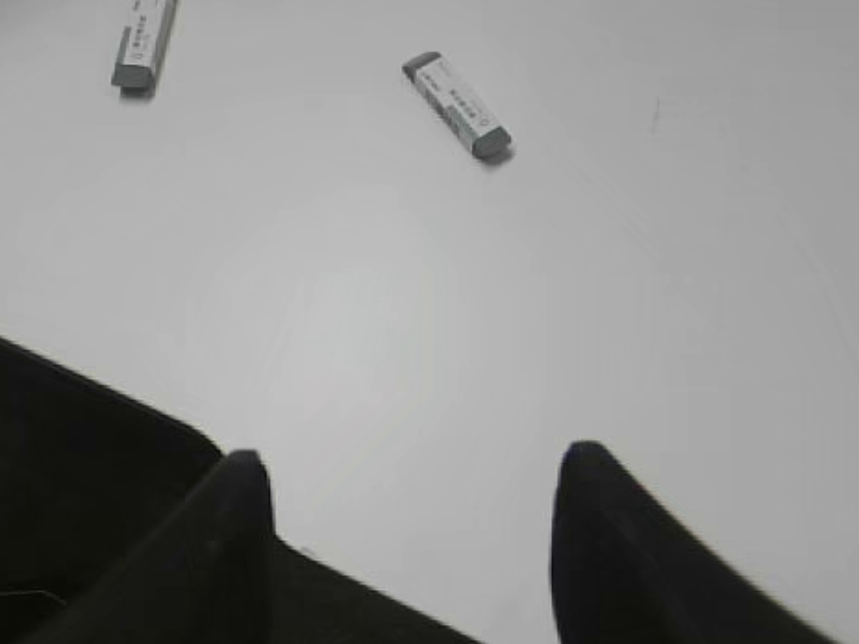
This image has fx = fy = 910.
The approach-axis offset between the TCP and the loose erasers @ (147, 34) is 32.5 centimetres.
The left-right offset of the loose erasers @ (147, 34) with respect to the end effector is 11.3 centimetres to the left.
